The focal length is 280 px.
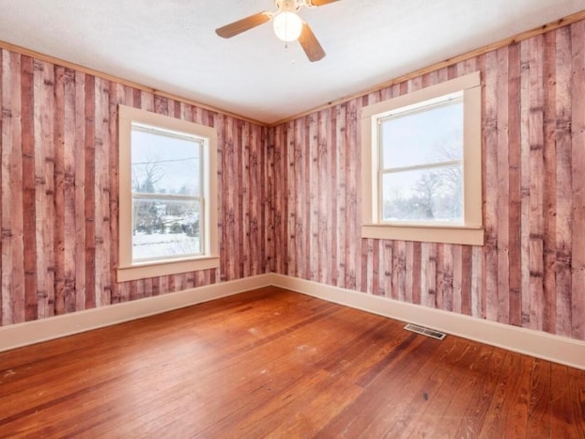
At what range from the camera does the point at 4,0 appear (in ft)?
6.27

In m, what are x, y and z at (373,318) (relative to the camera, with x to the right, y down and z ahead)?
(0.90, 1.09, 3.14)

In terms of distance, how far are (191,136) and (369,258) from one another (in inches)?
108

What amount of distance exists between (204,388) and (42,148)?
2598 mm

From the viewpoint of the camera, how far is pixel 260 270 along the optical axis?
448 cm

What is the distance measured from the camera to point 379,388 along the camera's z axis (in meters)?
1.88

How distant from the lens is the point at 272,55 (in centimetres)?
262

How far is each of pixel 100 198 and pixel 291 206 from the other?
8.00ft

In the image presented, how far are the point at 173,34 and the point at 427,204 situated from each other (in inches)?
112

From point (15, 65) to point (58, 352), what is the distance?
2.53 metres

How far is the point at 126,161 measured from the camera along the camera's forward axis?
3099 millimetres

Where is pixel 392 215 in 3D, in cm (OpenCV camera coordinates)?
(116, -4, 327)

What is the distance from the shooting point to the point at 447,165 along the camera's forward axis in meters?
2.84

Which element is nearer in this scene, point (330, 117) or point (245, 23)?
point (245, 23)

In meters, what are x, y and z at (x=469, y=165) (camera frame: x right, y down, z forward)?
(1.64, -0.50, 2.62)

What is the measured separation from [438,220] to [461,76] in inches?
54.1

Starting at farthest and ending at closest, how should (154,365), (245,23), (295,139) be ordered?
(295,139) → (154,365) → (245,23)

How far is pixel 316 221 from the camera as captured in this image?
399 cm

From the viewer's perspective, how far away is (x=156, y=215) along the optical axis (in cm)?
340

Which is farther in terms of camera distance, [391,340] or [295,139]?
[295,139]

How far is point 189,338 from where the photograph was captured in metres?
2.62

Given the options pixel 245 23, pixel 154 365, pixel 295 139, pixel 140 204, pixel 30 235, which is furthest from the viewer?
pixel 295 139
